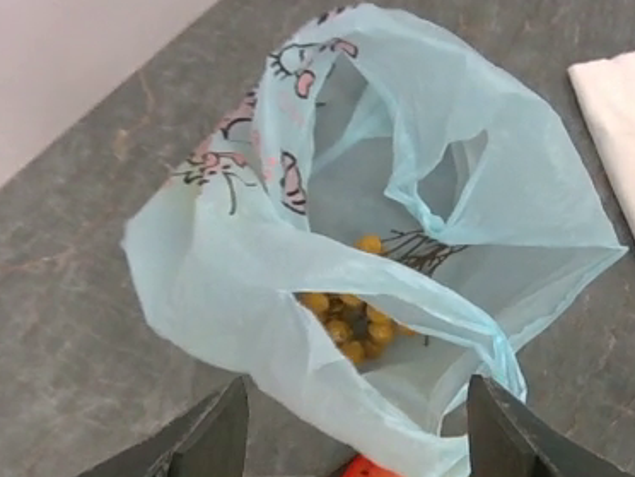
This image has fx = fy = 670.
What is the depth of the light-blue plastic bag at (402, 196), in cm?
42.5
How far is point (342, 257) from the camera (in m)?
0.413
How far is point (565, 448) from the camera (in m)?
0.103
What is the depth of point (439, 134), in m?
0.472
